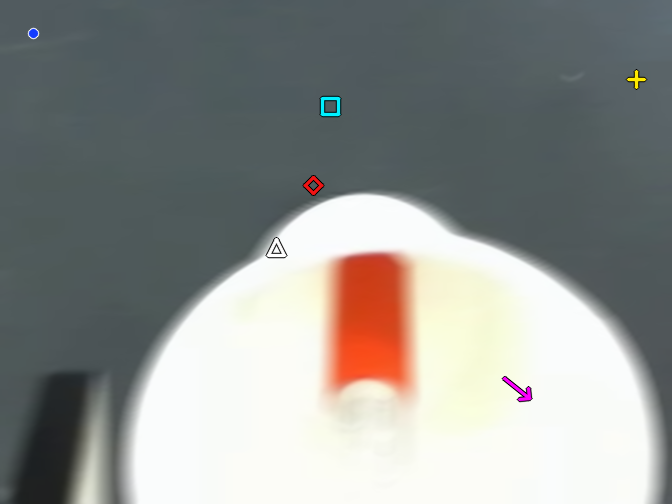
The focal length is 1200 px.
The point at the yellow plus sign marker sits 30.0 cm from the camera.
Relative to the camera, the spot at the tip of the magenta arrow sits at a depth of 26.2 cm.
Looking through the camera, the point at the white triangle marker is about 29.9 cm away.
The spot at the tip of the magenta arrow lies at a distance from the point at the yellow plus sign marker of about 8.8 cm.
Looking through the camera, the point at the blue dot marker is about 29.5 cm away.
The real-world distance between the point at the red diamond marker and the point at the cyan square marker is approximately 2.0 cm.
